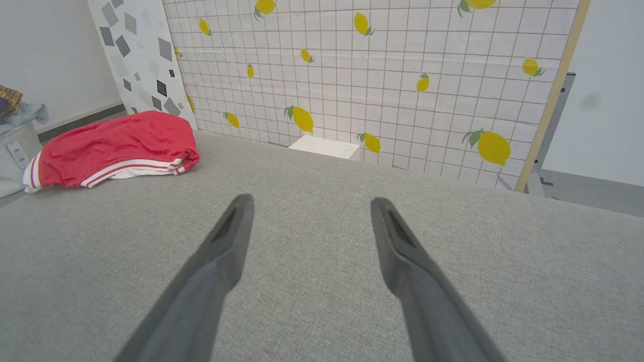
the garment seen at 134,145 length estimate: 23.2 cm
